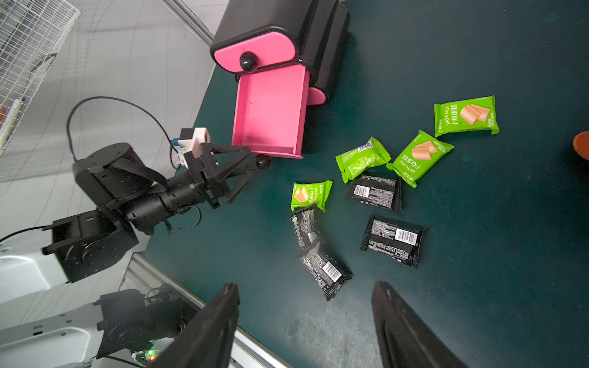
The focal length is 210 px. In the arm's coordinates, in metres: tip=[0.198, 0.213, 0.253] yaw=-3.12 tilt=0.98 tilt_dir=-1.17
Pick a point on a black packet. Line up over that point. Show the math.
Black packet: at (393, 236)
Where the gripper would land: (386, 286)
Error right in the picture ≈ 0.022 m
Error up in the picture ≈ 0.061 m
Picture right, in the arm's axes = (cos(yaw), sin(yaw)) = (cos(-3.12), sin(-3.12)) = (-1.000, -0.022)
Picture up, in the arm's axes = (-sin(yaw), cos(yaw)) = (0.022, -1.000)
Move = error right · picture right + error up · picture up = 0.022 · (-1.000, -0.022) + 0.061 · (0.022, -1.000) = (-0.021, -0.061) m
New position = tip + move = (0.198, 0.213) + (-0.021, -0.061) = (0.177, 0.152) m
Length of the move = √((-0.021)² + (-0.061)²) = 0.065 m
Lined up before moving (within 0.02 m)? 0.065 ≥ 0.02, so no
